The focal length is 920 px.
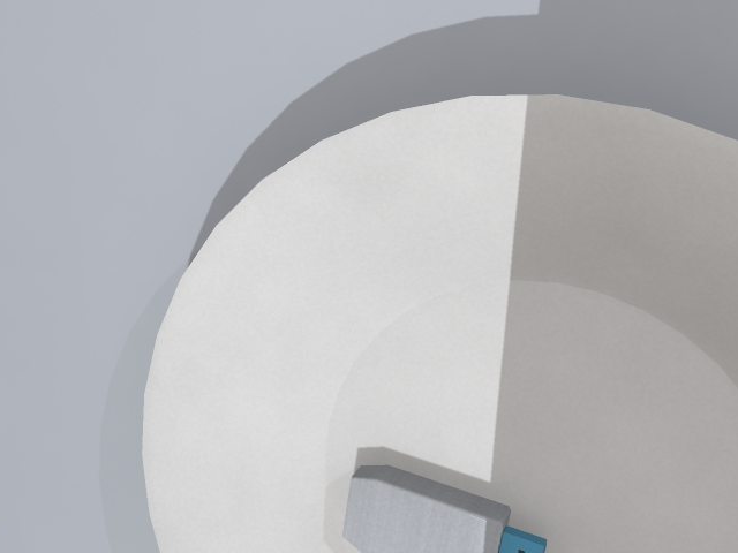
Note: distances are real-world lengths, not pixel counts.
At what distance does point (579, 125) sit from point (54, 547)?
0.19 meters

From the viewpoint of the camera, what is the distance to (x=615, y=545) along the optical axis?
0.19 meters

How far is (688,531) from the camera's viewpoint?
0.18 metres

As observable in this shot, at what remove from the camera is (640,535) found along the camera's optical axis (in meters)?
0.19

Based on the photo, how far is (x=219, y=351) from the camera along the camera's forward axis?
7.84 inches

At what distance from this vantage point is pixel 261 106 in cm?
19.8

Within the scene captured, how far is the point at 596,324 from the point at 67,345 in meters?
0.14

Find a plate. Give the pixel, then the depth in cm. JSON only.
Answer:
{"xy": [518, 335], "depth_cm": 18.5}

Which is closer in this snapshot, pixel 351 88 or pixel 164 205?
pixel 351 88

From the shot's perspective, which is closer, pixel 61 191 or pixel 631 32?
pixel 631 32

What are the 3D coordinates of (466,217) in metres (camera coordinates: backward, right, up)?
(-0.175, 0.019, 0.011)

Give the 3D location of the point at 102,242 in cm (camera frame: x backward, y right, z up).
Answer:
(-22.4, -6.5, 0.8)

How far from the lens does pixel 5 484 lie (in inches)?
10.23

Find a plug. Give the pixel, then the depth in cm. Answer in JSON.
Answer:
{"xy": [427, 517], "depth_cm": 19.5}

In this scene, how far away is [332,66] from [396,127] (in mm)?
32

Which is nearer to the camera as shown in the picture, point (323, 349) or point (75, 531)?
point (323, 349)

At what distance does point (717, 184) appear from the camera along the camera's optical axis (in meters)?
0.15

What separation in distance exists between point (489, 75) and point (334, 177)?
0.04 meters

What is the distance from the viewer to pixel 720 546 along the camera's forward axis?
0.589ft
